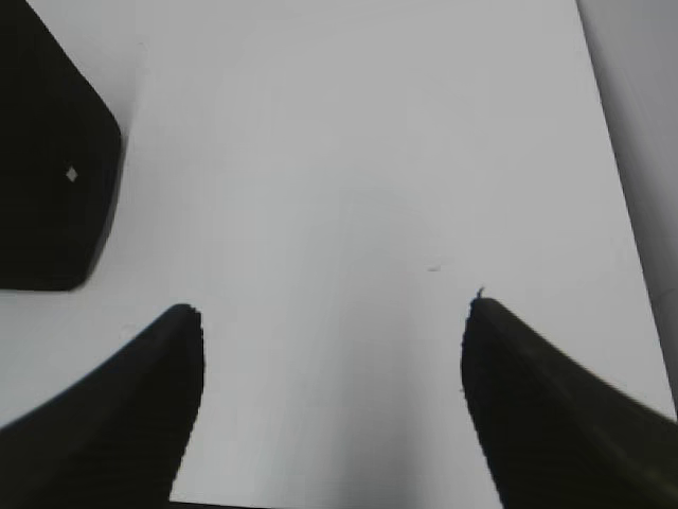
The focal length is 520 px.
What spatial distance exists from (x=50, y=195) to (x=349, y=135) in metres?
0.254

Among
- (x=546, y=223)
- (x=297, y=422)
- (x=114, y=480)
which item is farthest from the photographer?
(x=546, y=223)

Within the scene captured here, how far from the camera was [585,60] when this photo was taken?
55.7 cm

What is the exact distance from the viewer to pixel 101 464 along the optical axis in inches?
2.80

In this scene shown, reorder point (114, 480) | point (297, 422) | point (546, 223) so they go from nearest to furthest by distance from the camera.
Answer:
1. point (114, 480)
2. point (297, 422)
3. point (546, 223)

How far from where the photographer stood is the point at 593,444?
67 mm

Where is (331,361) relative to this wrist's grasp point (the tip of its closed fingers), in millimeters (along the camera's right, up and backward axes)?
(-7, -71, -276)

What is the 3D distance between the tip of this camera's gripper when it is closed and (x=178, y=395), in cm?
3.7

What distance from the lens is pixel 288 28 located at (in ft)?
1.805

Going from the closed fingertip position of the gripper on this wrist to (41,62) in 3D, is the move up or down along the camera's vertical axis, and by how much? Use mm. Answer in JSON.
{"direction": "up", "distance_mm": 143}

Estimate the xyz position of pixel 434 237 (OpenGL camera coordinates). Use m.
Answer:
(0.081, -0.002, -0.450)

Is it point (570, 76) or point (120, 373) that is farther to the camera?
point (570, 76)

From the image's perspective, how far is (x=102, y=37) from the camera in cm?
52.7

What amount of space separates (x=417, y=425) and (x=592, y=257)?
0.695 ft

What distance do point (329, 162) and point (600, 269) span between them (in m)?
0.252

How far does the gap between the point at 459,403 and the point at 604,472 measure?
0.345 metres

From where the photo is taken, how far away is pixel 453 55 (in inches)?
21.55

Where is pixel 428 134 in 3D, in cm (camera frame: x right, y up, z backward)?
(8.4, 9.7, -49.9)

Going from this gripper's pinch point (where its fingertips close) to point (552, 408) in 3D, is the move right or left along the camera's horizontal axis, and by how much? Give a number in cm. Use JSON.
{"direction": "right", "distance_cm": 3.3}

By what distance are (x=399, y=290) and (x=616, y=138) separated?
296 mm

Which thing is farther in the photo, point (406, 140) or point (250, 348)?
point (406, 140)

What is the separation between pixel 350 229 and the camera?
0.448 m

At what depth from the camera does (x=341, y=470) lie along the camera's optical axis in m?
0.365

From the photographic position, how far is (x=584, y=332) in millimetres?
419

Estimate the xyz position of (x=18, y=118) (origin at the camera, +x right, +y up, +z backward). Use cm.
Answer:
(-20.8, 7.6, -33.8)

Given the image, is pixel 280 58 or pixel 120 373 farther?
pixel 280 58

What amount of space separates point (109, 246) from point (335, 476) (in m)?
0.252
